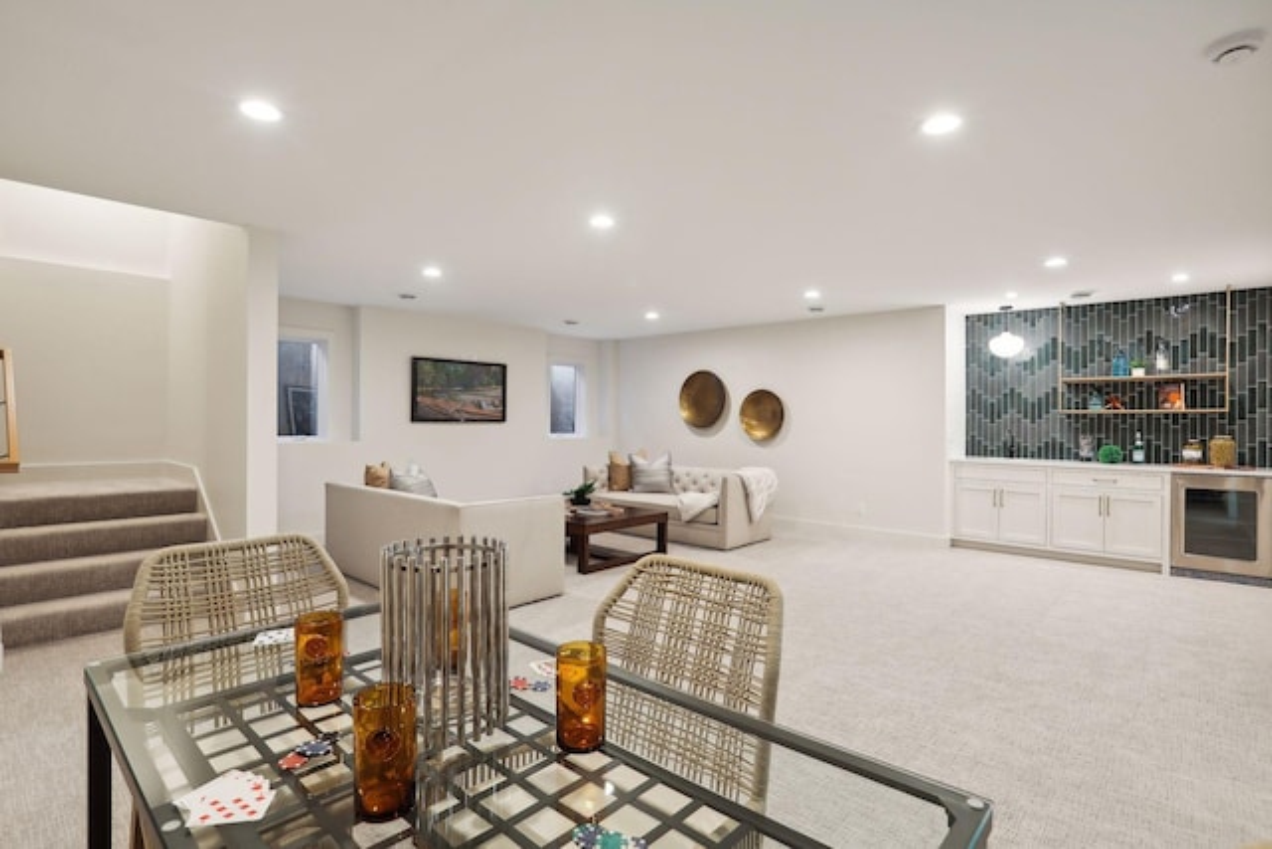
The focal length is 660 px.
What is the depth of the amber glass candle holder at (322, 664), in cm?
129.5
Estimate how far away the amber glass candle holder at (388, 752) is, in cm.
93.8
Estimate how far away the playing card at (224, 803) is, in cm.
95.7
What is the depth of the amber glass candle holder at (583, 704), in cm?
111.4
